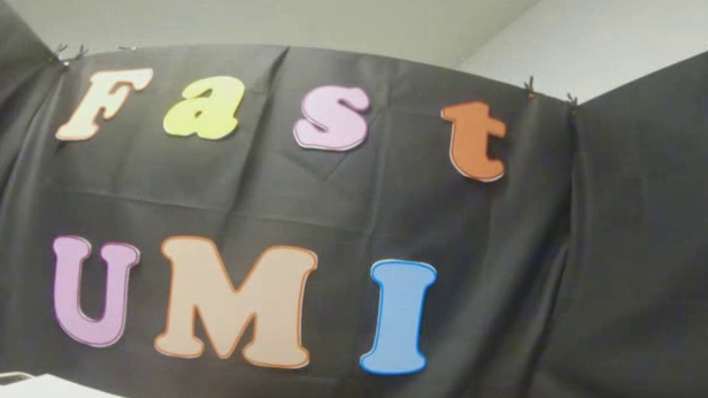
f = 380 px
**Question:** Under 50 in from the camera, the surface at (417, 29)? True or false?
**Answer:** false

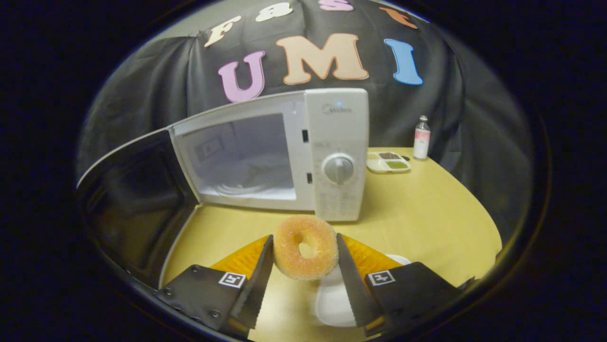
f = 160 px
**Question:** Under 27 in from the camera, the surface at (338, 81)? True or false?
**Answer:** true

